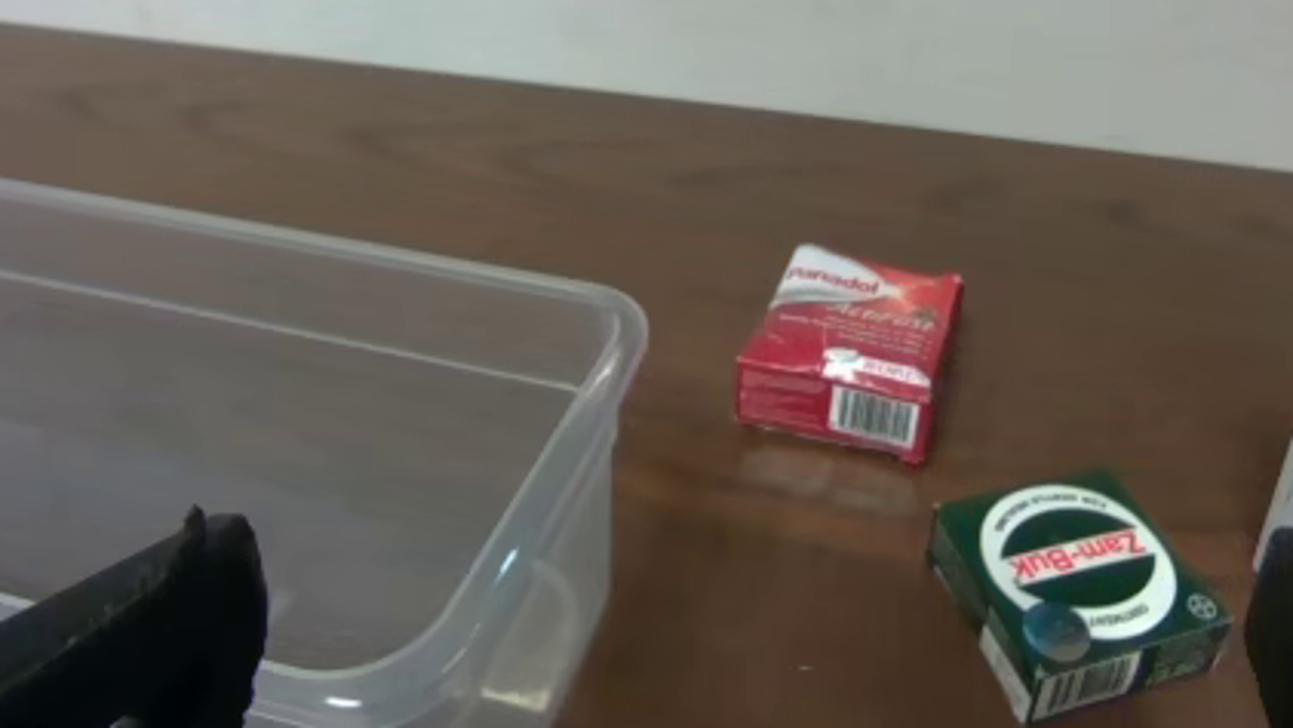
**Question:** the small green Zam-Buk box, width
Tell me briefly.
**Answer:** About 0.063m, judging by the image.

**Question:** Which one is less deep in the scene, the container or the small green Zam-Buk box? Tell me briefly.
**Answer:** The small green Zam-Buk box is closer to the camera.

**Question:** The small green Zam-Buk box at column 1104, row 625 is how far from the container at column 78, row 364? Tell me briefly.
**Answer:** approx 0.329m

